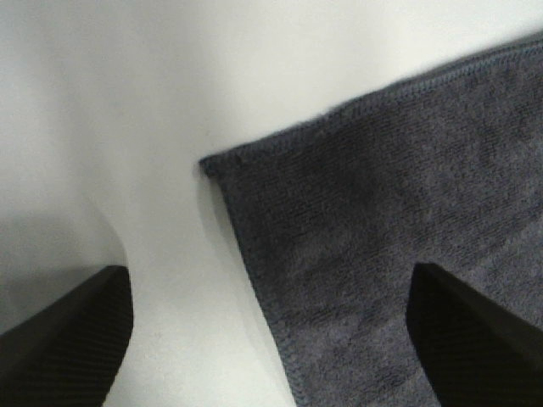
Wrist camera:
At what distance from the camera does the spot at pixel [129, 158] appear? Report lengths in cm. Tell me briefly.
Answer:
In camera coordinates, the spot at pixel [129, 158] has a depth of 11.9 centimeters.
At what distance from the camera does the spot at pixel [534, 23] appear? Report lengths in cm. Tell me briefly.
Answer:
In camera coordinates, the spot at pixel [534, 23] has a depth of 15.9 centimeters.
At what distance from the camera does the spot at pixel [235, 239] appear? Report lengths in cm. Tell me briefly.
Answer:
In camera coordinates, the spot at pixel [235, 239] has a depth of 13.4 centimeters.
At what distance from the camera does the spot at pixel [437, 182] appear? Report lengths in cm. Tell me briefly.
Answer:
In camera coordinates, the spot at pixel [437, 182] has a depth of 15.7 centimeters.
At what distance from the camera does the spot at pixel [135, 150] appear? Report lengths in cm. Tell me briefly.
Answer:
In camera coordinates, the spot at pixel [135, 150] has a depth of 11.9 centimeters.
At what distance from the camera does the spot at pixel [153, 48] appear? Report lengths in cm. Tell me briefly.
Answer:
In camera coordinates, the spot at pixel [153, 48] has a depth of 11.6 centimeters.
